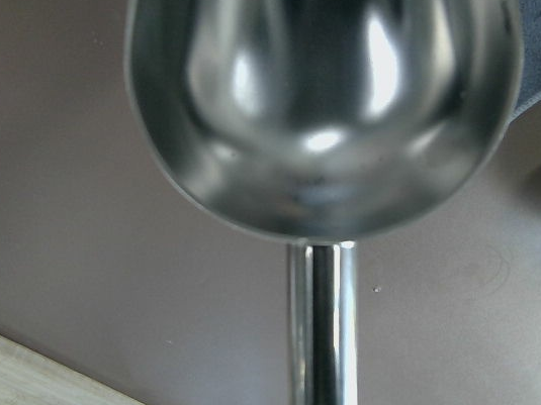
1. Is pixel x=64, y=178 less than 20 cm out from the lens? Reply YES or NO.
NO.
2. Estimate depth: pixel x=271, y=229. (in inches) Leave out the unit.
4.7
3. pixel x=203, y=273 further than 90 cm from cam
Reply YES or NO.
NO.
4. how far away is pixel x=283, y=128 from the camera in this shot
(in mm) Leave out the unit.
123
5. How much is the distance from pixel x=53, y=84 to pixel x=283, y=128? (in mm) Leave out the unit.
219
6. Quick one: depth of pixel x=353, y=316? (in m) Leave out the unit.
0.113
